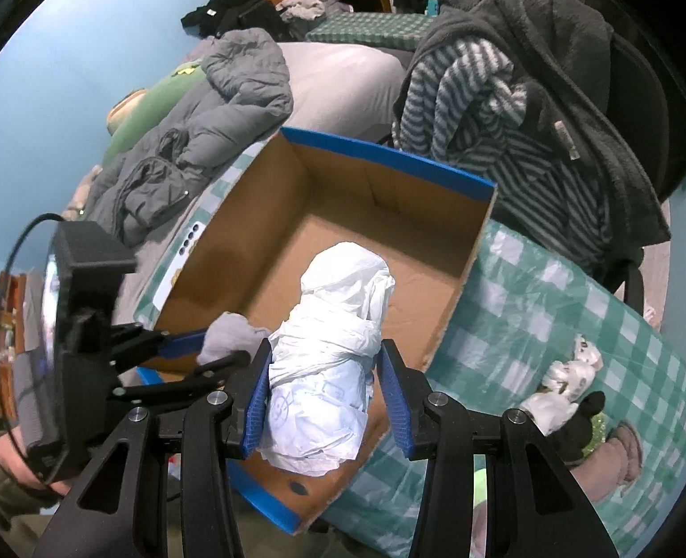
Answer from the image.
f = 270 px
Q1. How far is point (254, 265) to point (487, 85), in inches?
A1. 15.4in

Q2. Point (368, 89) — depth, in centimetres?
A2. 81.8cm

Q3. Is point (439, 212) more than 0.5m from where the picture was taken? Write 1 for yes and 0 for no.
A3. 0

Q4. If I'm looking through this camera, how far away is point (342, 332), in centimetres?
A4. 9.6cm

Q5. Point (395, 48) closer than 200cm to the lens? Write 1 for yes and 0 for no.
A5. 1

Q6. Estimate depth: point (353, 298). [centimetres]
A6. 10.4cm

